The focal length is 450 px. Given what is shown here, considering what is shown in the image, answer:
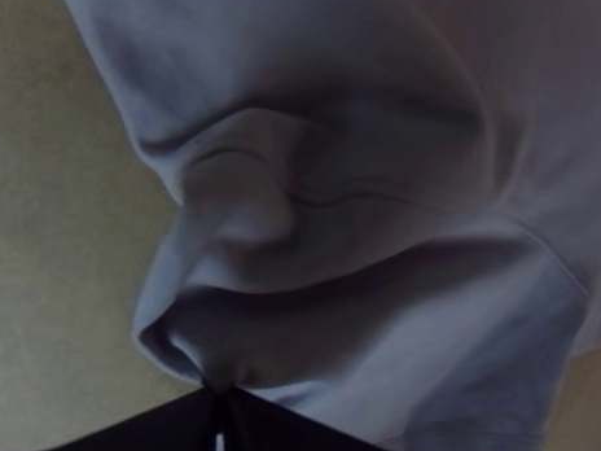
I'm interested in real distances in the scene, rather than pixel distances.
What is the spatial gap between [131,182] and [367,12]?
0.089 m

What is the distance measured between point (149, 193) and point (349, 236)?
6.1 cm

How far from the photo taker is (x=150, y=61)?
11.6cm

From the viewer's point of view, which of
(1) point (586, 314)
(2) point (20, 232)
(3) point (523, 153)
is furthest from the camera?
(1) point (586, 314)

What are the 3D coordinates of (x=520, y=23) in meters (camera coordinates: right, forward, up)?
(0.083, 0.139, 0.075)

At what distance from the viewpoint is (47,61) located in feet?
0.363

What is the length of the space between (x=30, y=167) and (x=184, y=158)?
0.048 metres

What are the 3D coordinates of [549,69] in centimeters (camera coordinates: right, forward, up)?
(9.8, 14.6, 6.2)

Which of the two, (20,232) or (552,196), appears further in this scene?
(552,196)

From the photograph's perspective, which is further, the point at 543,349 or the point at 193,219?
the point at 543,349

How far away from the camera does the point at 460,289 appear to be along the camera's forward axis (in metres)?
0.153

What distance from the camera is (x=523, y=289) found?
0.550ft

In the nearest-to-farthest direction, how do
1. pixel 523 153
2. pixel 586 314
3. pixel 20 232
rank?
pixel 20 232 < pixel 523 153 < pixel 586 314

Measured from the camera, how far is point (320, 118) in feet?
0.436

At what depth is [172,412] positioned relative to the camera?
0.074 meters

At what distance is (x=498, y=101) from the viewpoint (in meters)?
0.145

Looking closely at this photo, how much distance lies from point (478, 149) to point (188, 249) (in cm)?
10.0

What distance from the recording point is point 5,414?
0.428ft

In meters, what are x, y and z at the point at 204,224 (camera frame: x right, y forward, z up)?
(-0.027, 0.124, 0.000)

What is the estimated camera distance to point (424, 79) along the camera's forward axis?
137mm

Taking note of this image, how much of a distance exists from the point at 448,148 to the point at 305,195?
5.1 cm

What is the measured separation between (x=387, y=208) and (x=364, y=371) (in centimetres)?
5.9
